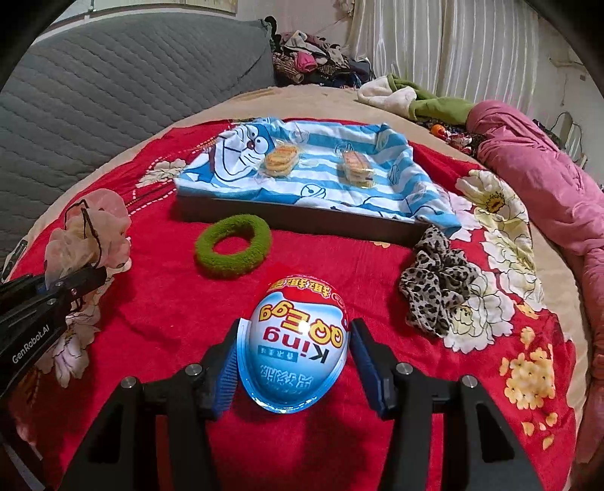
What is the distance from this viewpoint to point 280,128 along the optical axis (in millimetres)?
370

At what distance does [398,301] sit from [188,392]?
174 mm

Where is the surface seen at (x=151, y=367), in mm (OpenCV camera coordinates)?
(-112, 78, 135)

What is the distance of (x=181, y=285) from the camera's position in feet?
0.621

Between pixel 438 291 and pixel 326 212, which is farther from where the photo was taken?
pixel 326 212

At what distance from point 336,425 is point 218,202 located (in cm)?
23.4

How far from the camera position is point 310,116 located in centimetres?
59.2

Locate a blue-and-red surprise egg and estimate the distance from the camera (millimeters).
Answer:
[298, 340], 82 millimeters

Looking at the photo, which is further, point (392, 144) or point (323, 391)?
point (392, 144)

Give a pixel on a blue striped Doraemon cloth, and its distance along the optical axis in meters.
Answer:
[321, 178], 0.321 meters

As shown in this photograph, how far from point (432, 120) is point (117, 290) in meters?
1.021

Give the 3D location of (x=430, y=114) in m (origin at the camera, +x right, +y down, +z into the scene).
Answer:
(0.499, -0.574, 0.651)

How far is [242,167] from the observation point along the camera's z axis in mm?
343

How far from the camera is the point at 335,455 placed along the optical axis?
100 millimetres

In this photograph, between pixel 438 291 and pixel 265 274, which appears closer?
pixel 438 291

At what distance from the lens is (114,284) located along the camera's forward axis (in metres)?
0.181

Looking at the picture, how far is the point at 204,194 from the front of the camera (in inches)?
9.16

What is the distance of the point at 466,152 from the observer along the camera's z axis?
0.529 metres

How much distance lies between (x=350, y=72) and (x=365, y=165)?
5.919 ft
